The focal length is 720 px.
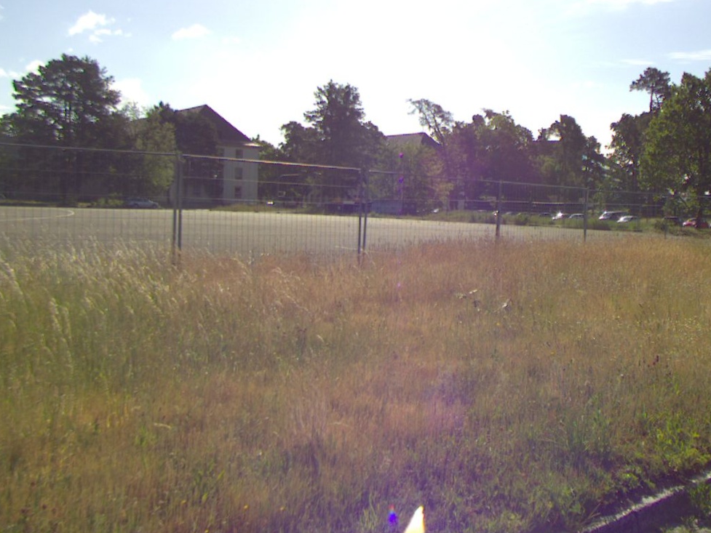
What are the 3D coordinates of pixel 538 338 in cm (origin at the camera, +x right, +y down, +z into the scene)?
(168, 63, 657)

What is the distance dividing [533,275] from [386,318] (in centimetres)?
306

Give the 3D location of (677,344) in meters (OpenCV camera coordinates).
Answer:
(2.83, 0.66, 6.24)

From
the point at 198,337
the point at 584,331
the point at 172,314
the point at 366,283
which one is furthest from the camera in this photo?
the point at 366,283

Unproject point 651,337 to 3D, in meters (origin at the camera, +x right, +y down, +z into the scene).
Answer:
(2.71, 0.62, 6.49)

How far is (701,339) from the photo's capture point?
6.36m

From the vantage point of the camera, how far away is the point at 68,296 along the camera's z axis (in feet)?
18.4

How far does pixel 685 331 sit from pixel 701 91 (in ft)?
167

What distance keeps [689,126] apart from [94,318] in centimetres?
5317

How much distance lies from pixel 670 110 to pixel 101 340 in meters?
53.3

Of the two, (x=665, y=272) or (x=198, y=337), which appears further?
(x=665, y=272)

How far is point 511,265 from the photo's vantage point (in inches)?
350

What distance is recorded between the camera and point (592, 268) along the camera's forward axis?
417 inches

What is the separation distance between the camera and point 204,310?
6.48m

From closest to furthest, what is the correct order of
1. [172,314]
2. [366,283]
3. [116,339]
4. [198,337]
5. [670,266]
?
1. [116,339]
2. [198,337]
3. [172,314]
4. [366,283]
5. [670,266]

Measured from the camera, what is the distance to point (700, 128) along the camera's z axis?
1960 inches

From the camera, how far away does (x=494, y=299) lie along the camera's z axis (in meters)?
7.95

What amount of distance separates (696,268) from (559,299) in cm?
458

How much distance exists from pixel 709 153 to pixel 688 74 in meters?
5.67

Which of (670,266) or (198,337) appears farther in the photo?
(670,266)

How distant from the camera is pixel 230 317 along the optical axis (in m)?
6.58

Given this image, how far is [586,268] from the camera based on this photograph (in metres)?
10.0
